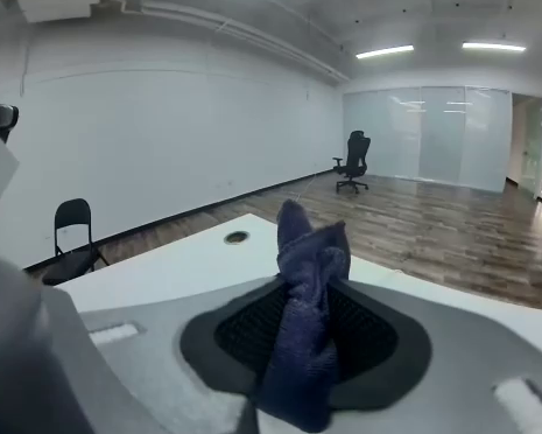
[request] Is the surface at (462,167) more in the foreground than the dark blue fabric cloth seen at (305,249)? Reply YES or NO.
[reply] NO
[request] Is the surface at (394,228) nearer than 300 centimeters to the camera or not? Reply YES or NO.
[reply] YES
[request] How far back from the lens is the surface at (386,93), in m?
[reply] 2.850 meters
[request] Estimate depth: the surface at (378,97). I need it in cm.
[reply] 301.4 centimeters
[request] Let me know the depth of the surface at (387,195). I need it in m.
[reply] 2.463 meters
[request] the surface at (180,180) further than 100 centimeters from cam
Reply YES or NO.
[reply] YES
